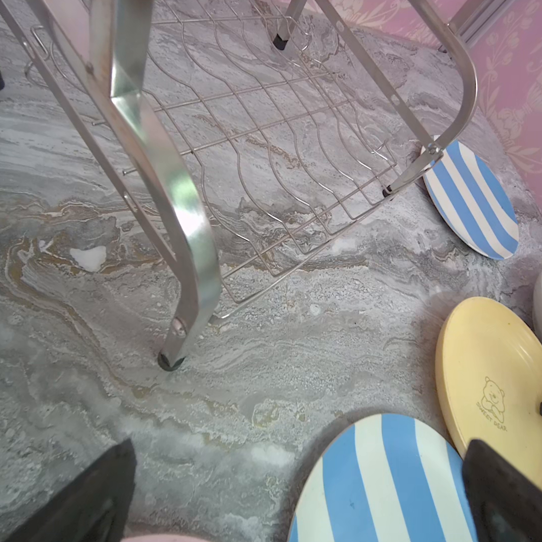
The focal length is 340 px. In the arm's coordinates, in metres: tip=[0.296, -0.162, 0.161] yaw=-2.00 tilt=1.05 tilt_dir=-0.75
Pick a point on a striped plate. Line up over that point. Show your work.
Striped plate: at (381, 515)
Going straight down, the gripper lands at: (184, 461)
Gap right in the image: about 0.150 m
Gap up in the image: about -0.034 m
Image right, in the arm's axes = (cos(yaw), sin(yaw)) = (cos(-2.00), sin(-2.00)) = (-0.416, -0.909)
Image up, in the arm's axes = (-sin(yaw), cos(yaw)) = (0.909, -0.416)
Move = gap right * image right + gap up * image up = 0.150 * (-0.416, -0.909) + (-0.034) * (0.909, -0.416) = (-0.093, -0.122) m
New position = tip + move = (0.296, -0.162) + (-0.093, -0.122) = (0.203, -0.284) m
Length of the move = sqrt((-0.093)^2 + (-0.122)^2) = 0.153 m
Lined up already (within 0.02 m)? 0.153 >= 0.02, so no
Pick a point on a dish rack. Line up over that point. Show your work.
Dish rack: at (200, 117)
Going straight down, the gripper lands at: (184, 461)
Gap right in the image: about -0.027 m (measured parallel to the ground, though from here the point appears right of the landing spot)
Gap up in the image: about 0.273 m
Image right, in the arm's axes = (cos(yaw), sin(yaw)) = (cos(-2.00), sin(-2.00)) = (-0.416, -0.909)
Image up, in the arm's axes = (-sin(yaw), cos(yaw)) = (0.909, -0.416)
Move = gap right * image right + gap up * image up = -0.027 * (-0.416, -0.909) + 0.273 * (0.909, -0.416) = (0.259, -0.089) m
New position = tip + move = (0.296, -0.162) + (0.259, -0.089) = (0.555, -0.251) m
Length of the move = sqrt(0.259^2 + (-0.089)^2) = 0.274 m
Lined up already (within 0.02 m)? 0.274 >= 0.02, so no
